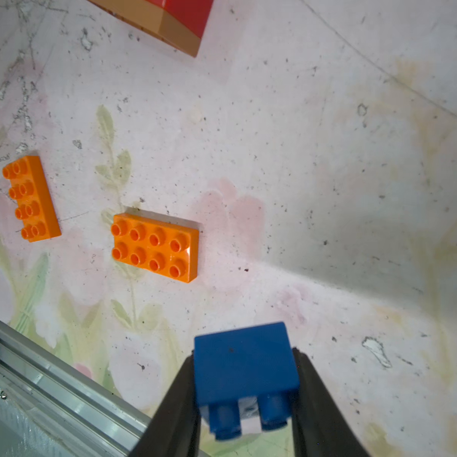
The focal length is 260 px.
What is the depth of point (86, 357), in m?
0.240
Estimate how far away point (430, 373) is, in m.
0.128
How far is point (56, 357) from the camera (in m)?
0.260
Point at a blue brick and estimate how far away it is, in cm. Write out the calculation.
Location: (244, 359)
Edge pixels: (196, 390), (297, 373)
Size in pixels = sqrt((297 - 196)**2 + (390 - 373)**2) = 102 px
True size ~ 3.1 cm
Distance = focal length * true size / size in pixels = 260 * 3.1 / 102 = 7.9 cm
